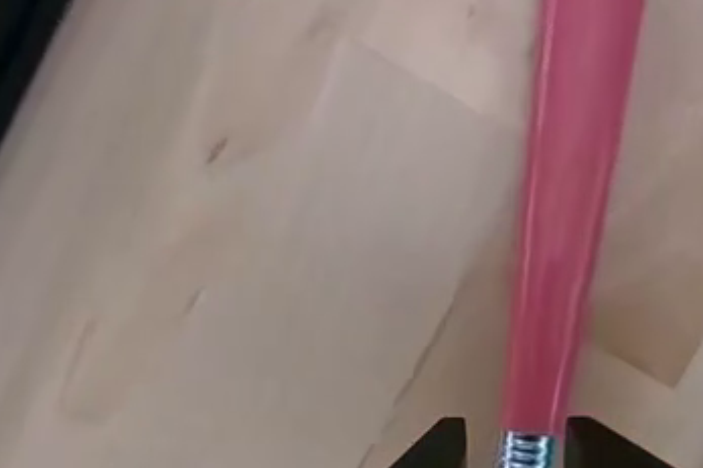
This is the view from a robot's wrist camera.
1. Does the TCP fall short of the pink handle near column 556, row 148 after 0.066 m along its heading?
No
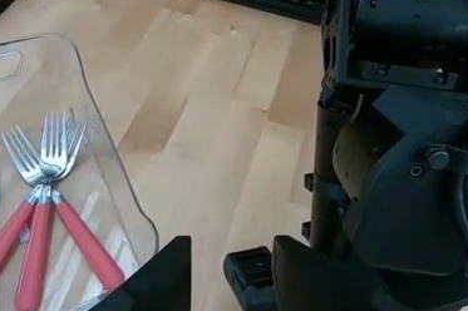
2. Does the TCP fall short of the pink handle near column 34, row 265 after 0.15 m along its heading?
Yes
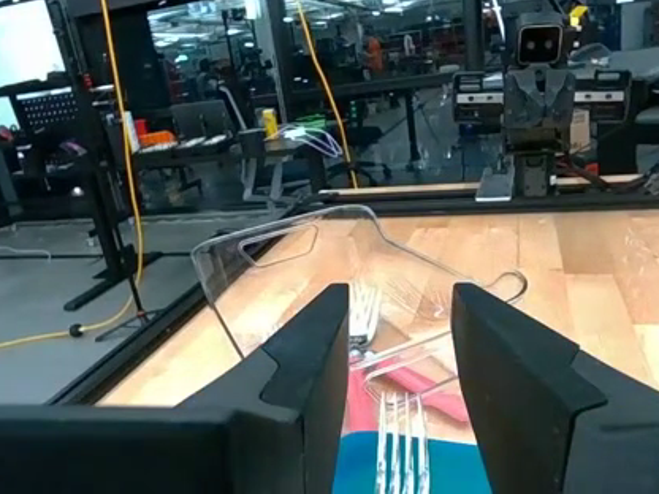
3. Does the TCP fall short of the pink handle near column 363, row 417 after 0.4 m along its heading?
No
